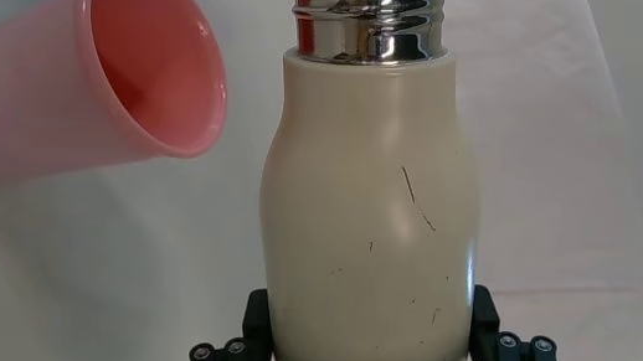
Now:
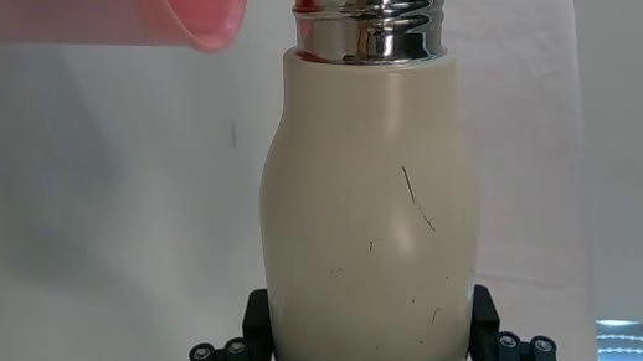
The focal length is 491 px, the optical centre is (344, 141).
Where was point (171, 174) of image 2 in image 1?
[212, 248]
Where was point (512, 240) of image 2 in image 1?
[571, 247]
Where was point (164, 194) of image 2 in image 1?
[207, 268]
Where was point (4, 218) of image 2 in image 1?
[63, 320]
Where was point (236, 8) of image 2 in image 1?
[218, 109]
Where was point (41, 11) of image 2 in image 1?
[55, 154]
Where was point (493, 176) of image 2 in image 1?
[539, 186]
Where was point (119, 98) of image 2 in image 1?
[151, 192]
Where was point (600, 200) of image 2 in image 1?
out of view
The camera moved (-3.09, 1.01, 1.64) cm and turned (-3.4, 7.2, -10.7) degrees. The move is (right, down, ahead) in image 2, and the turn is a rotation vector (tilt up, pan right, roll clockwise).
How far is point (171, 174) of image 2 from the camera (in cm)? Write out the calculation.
Match in image 1: (212, 248)
Lens distortion: small
Without the rotation = (212, 248) rotated by (3.4, -7.2, 10.7) degrees = (129, 189)
Parallax in x = 129 - 171 = -42 px
Pixels from centre = 129 - 344 = -215 px
Depth = (focal length * move right - pixels from centre * move ahead) / parallax = (491 * (-3.09) - (-215) * 1.64) / (-42) = (-1517.19 - (-352.6)) / (-42) = -1164.59 / (-42) = 27.7 cm
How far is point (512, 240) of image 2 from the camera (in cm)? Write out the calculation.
Match in image 1: (571, 247)
Lens distortion: small
Without the rotation = (571, 247) rotated by (3.4, -7.2, 10.7) degrees = (479, 245)
Parallax in x = 479 - 512 = -33 px
Pixels from centre = 479 - 344 = 135 px
Depth = (focal length * move right - pixels from centre * move ahead) / parallax = (491 * (-3.09) - 135 * 1.64) / (-33) = (-1517.19 - 221.4) / (-33) = -1738.59 / (-33) = 52.7 cm
